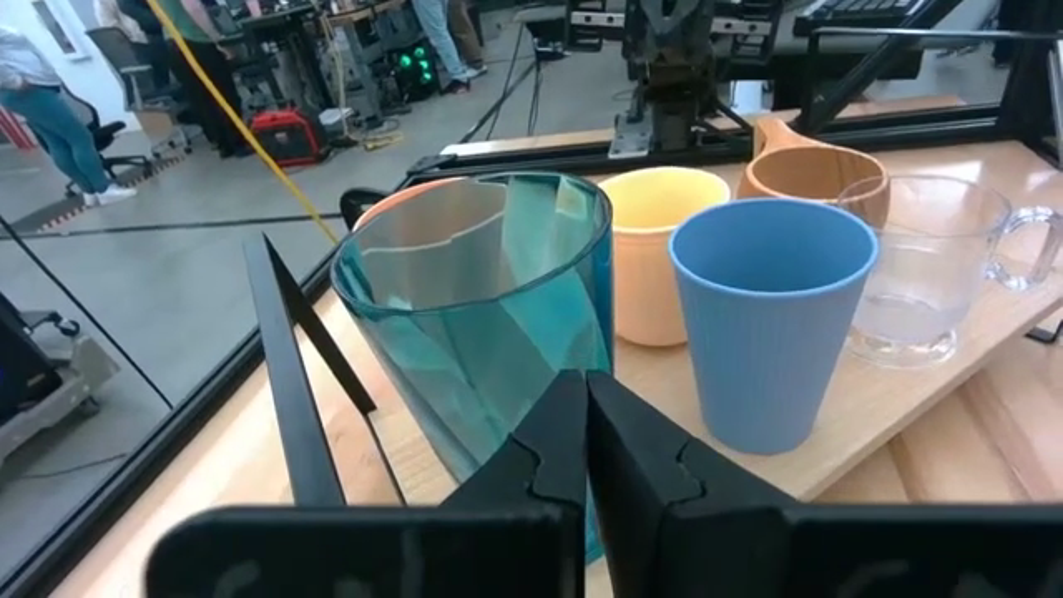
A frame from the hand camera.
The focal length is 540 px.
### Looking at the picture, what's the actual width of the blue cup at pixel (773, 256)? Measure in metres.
0.070 m or so.

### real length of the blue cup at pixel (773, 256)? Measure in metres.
Probably 0.116 m.

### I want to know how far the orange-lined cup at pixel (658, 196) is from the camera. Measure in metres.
The depth is 0.351 m.

